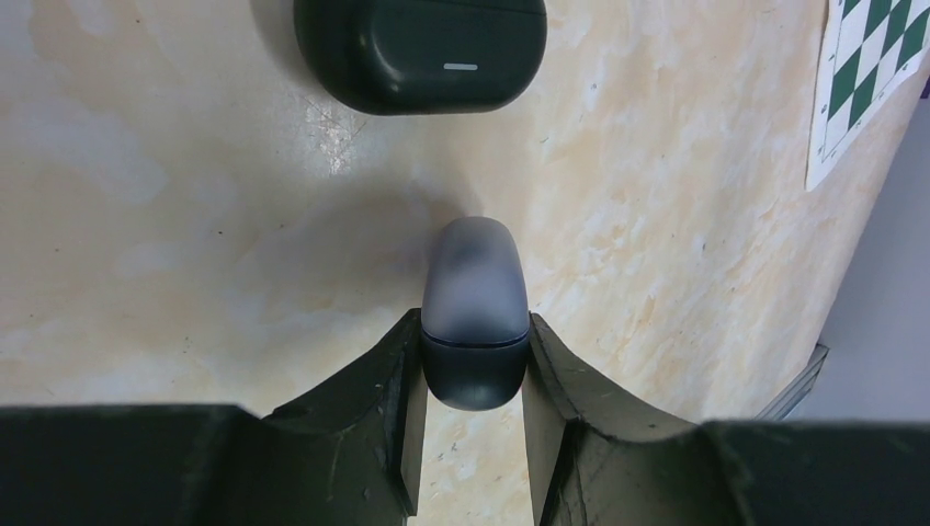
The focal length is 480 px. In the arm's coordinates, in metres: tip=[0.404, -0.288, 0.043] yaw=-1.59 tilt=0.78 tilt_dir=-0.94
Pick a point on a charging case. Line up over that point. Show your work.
Charging case: pixel (405, 57)
Spot straight below the gripper: (429, 295)
Error right in the picture ≈ -0.019 m
Error up in the picture ≈ 0.078 m
Picture right, in the arm's axes = (cos(yaw), sin(yaw)) = (cos(-1.59), sin(-1.59)) = (-0.019, -1.000)
Picture up, in the arm's axes = (-sin(yaw), cos(yaw)) = (1.000, -0.019)
Move = error right · picture right + error up · picture up = -0.019 · (-0.019, -1.000) + 0.078 · (1.000, -0.019) = (0.078, 0.018) m
Target = tip + move = (0.404, -0.288) + (0.078, 0.018) = (0.482, -0.270) m
Distance to move = √(0.078² + 0.018²) = 0.080 m
Lined up already (within 0.02 m)? 0.080 ≥ 0.02, so no
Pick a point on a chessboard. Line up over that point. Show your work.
Chessboard: pixel (873, 49)
Spot straight below the gripper: (429, 295)
Error right in the picture ≈ 0.373 m
Error up in the picture ≈ 0.080 m
Picture right, in the arm's axes = (cos(yaw), sin(yaw)) = (cos(-1.59), sin(-1.59)) = (-0.019, -1.000)
Picture up, in the arm's axes = (-sin(yaw), cos(yaw)) = (1.000, -0.019)
Move = error right · picture right + error up · picture up = 0.373 · (-0.019, -1.000) + 0.080 · (1.000, -0.019) = (0.073, -0.375) m
Target = tip + move = (0.404, -0.288) + (0.073, -0.375) = (0.477, -0.663) m
Distance to move = √(0.073² + (-0.375)²) = 0.382 m
Lined up already (within 0.02 m)? 0.382 ≥ 0.02, so no
